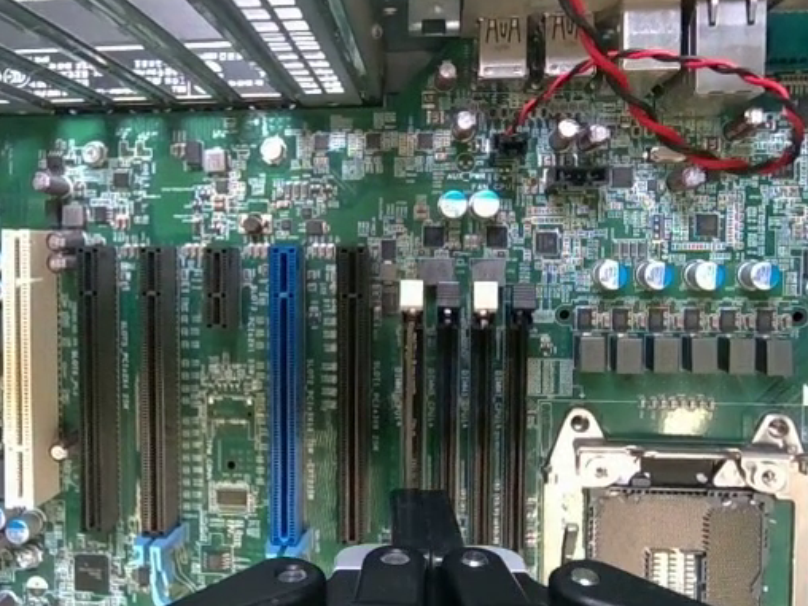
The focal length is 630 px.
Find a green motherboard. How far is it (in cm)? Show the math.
Location: (210, 205)
Opposite edges: (400, 94), (461, 524)
Apparent size = sqrt((461 - 400)**2 + (524 - 94)**2) = 434 px
Real size ~ 13.3 cm
Distance = focal length * real size / apparent size = 630 * 13.3 / 434 = 19.3 cm
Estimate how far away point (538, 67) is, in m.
0.184
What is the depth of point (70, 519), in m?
0.205
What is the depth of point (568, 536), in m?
0.187
